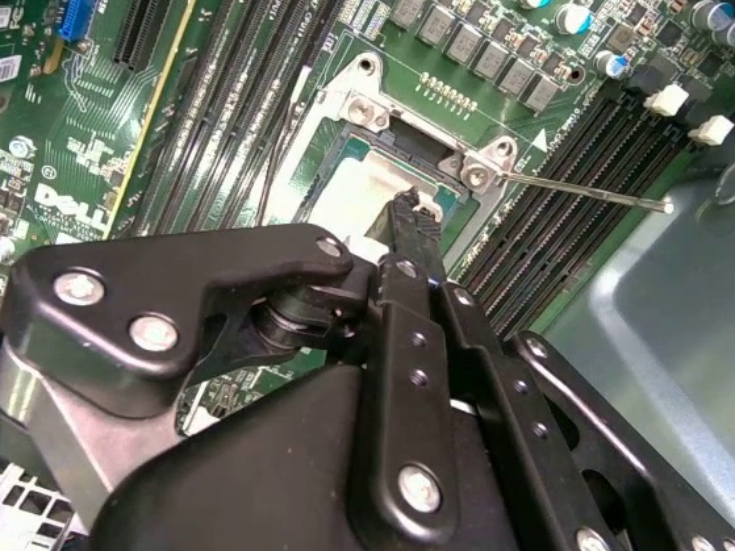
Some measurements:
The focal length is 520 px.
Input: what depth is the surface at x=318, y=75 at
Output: Approximately 170 mm.
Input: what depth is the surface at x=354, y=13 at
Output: Approximately 161 mm.
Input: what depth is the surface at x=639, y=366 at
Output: Approximately 175 mm.
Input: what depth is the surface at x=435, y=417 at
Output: Approximately 77 mm.
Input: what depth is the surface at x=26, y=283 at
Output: Approximately 65 mm.
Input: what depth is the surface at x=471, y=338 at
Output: Approximately 111 mm.
